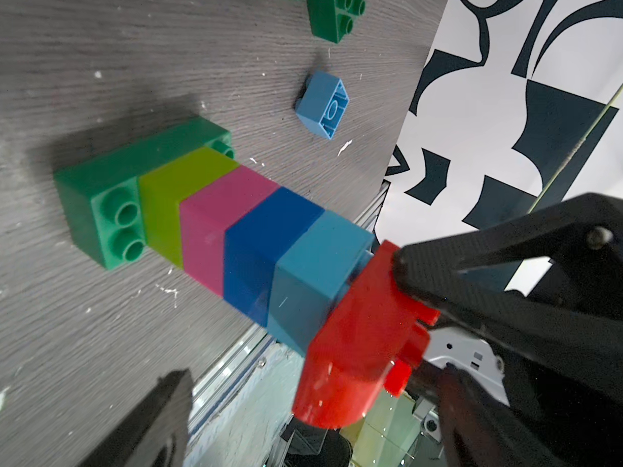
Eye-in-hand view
(1) The red brick: how far above or below the gripper axis, as the wrist camera sees it in m?
Solution: Up 0.018 metres
(2) do i go right to grab the red brick?
Solution: Yes
